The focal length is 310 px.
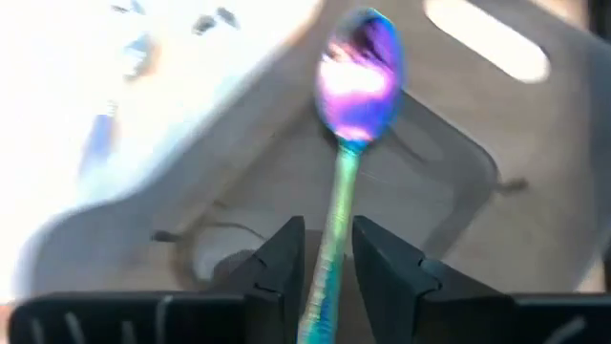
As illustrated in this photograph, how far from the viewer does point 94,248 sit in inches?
7.23

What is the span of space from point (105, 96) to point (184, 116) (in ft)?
0.20

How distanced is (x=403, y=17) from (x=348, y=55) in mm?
83

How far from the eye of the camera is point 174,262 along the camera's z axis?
18.0 cm

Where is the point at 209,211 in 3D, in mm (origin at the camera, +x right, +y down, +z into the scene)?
(-56, 23, 186)

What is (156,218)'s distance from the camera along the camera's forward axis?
186mm

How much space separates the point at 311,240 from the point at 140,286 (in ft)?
0.34

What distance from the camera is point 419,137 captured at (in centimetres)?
19.1

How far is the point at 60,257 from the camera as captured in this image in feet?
0.60

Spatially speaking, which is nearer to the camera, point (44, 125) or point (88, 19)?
point (44, 125)

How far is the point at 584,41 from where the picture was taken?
202 millimetres

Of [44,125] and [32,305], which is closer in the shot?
[32,305]

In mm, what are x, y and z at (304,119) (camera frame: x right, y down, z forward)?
(0, -34, 197)

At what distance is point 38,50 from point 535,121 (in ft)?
1.12

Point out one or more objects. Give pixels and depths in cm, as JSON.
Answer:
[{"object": "iridescent purple-blue spoon", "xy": [358, 71], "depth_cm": 16.1}]

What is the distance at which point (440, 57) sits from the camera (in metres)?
0.20

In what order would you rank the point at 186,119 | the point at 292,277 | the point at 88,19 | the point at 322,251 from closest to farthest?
the point at 292,277
the point at 322,251
the point at 186,119
the point at 88,19

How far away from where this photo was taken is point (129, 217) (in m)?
0.19
